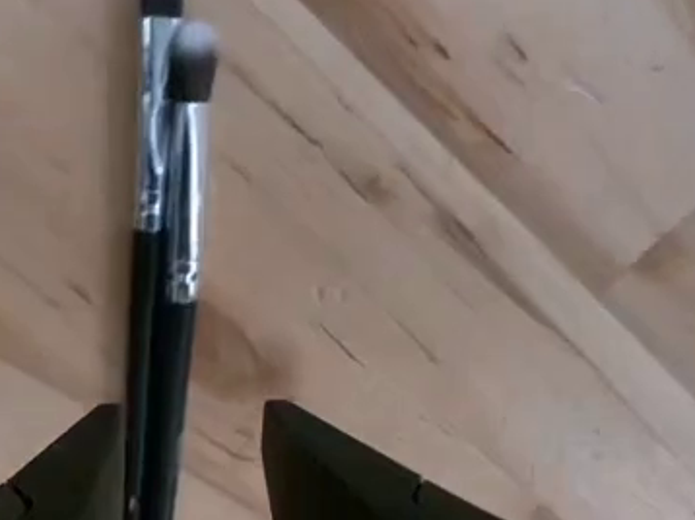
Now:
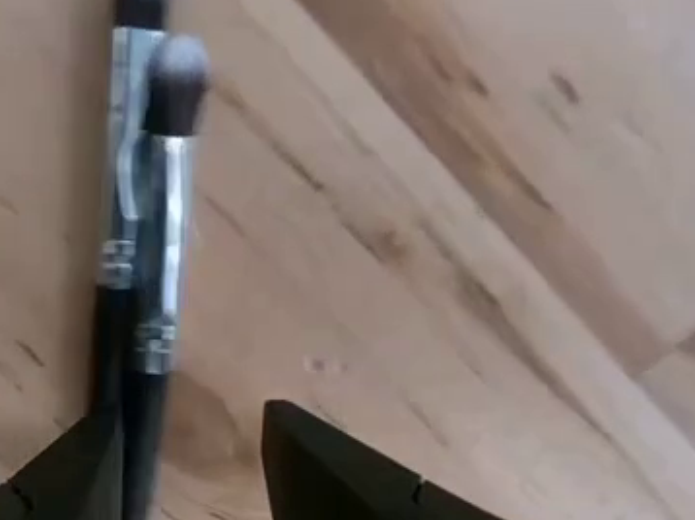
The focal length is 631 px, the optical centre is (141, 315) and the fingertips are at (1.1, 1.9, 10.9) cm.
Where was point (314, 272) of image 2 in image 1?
[314, 213]
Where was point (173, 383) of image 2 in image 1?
[199, 312]
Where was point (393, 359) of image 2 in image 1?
[385, 287]
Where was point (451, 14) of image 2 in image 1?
out of view
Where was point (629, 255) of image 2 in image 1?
[583, 188]
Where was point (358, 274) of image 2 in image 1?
[351, 214]
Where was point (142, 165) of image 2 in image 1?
[167, 129]
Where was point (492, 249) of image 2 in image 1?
[463, 188]
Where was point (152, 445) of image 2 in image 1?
[182, 370]
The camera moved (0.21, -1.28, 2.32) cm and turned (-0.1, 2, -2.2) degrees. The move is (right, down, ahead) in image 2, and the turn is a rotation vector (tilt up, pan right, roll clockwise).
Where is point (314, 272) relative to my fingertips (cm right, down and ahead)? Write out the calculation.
Match in image 1: (314, 213)
Lens distortion: small
With the camera's turn undone = (314, 213) rotated by (0.1, -2, 2.2) degrees = (294, 219)
Shift in y = 219 - 272 = -53 px
Pixels from centre = 219 - 315 = -96 px
Depth = (focal length × move down - pixels from centre × move ahead) / shift = (631 × (-1.28) - (-96) × 2.32) / (-53) = (-807.68 - (-222.72)) / (-53) = -584.96 / (-53) = 11.0 cm
Right of the camera = (x - centre x) × depth / focal length = (314 - 141) × 11.0 / 631 = 3.0 cm
Down from the camera = (y - centre y) × depth / focal length = (272 - 315) × 11.0 / 631 = -0.7 cm
From the fingertips = (right, down, depth) - fingertips = (3.0, -0.7, 11.0) - (1.1, 1.9, 10.9) = (1.9, -2.6, 0.1) cm
Between the fingers? no
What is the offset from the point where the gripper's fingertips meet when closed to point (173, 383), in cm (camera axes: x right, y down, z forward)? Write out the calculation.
Match in image 1: (199, 312)
Lens distortion: small
With the camera's turn undone = (199, 312) rotated by (0.1, -2, 2.2) degrees = (177, 313)
Shift in y = 313 - 383 = -70 px
Pixels from centre = 313 - 315 = -2 px
Depth = (focal length × move down - pixels from centre × move ahead) / shift = (631 × (-1.28) - (-2) × 2.32) / (-70) = (-807.68 - (-4.64)) / (-70) = -803.04 / (-70) = 11.5 cm
Right of the camera = (x - centre x) × depth / focal length = (173 - 141) × 11.5 / 631 = 0.6 cm
Down from the camera = (y - centre y) × depth / focal length = (383 - 315) × 11.5 / 631 = 1.2 cm
From the fingertips = (right, down, depth) - fingertips = (0.6, 1.2, 11.5) - (1.1, 1.9, 10.9) = (-0.5, -0.7, 0.6) cm
Between the fingers? maybe
